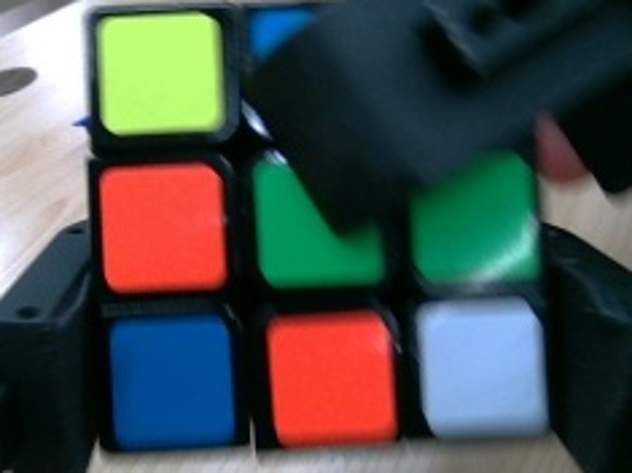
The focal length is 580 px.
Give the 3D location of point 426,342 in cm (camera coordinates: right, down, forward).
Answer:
(1.6, 1.6, 8.8)

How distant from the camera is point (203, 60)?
0.07m

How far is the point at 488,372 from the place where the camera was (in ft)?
0.29

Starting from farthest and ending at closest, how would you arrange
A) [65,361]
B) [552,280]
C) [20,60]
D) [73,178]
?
[20,60], [73,178], [552,280], [65,361]

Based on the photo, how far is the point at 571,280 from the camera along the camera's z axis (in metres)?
0.09

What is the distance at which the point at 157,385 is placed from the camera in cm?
7.5

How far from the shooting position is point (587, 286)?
0.272 feet

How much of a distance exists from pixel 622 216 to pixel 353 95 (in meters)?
0.22

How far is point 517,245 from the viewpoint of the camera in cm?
9.2

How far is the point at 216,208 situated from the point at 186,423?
29 mm

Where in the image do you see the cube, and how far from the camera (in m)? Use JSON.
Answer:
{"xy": [313, 366], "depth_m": 0.076}

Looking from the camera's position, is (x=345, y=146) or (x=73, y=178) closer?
(x=345, y=146)

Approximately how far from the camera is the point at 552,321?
0.09 m

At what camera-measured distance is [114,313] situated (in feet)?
0.25

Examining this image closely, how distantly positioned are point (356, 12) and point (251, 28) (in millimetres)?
14

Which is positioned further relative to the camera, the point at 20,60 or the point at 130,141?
the point at 20,60

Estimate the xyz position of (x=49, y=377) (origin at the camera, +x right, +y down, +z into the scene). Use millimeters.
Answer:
(-32, 17, 67)

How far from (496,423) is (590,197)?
20.9 centimetres
